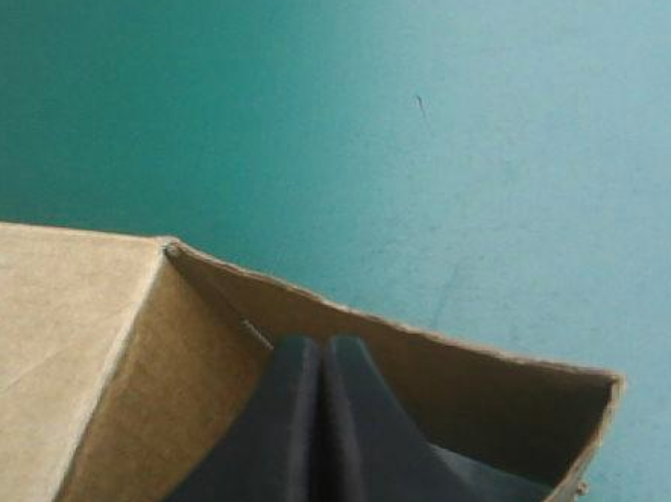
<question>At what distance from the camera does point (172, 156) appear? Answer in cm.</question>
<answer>39.9 cm</answer>
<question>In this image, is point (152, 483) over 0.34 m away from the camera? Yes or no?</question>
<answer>No</answer>
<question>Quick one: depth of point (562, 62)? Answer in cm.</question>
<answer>36.5 cm</answer>
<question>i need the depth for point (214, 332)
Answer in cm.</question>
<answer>20.5 cm</answer>
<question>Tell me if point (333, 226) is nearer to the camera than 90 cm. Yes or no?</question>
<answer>Yes</answer>
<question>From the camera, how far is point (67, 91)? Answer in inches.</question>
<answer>16.8 in</answer>
